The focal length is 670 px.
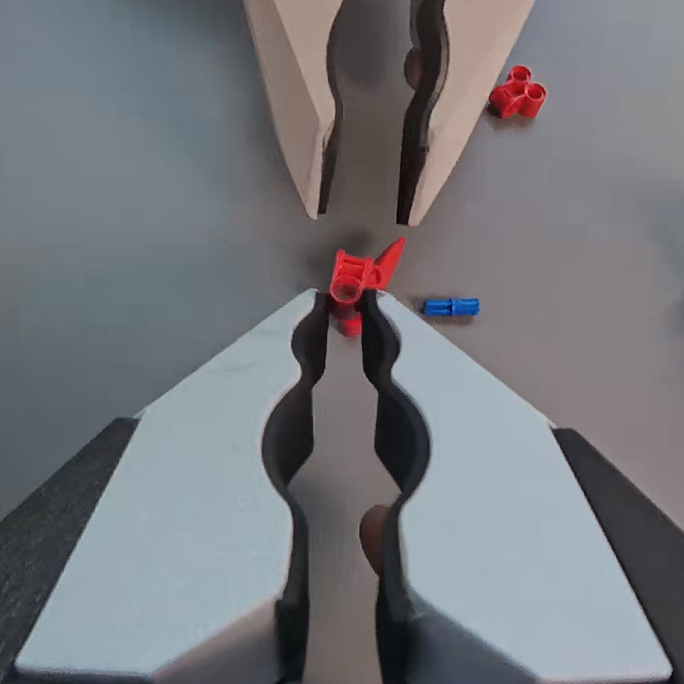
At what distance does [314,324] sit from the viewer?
12.2 centimetres

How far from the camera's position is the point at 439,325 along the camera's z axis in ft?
0.623

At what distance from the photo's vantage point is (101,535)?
7.7cm

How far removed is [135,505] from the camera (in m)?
0.081
